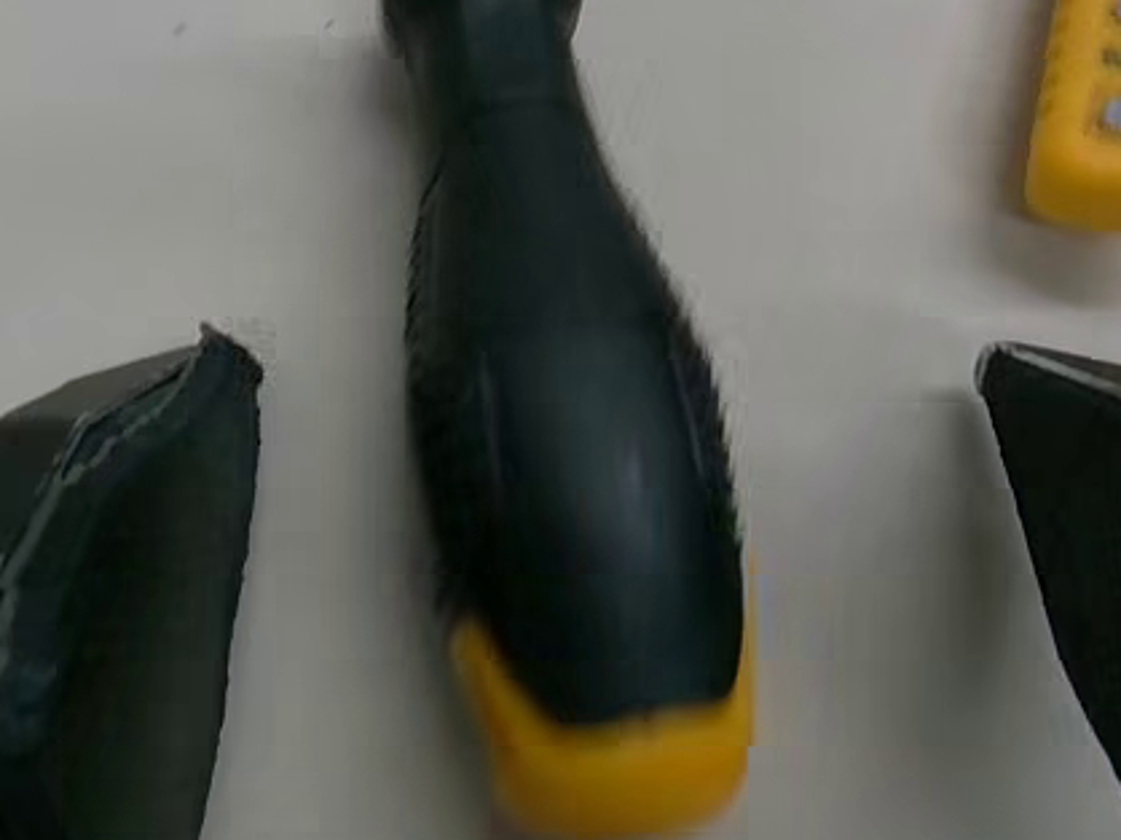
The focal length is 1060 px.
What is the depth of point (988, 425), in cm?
10.5
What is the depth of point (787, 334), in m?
0.109
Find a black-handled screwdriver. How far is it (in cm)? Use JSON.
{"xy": [564, 497], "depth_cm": 7.5}
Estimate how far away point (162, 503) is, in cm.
7.3
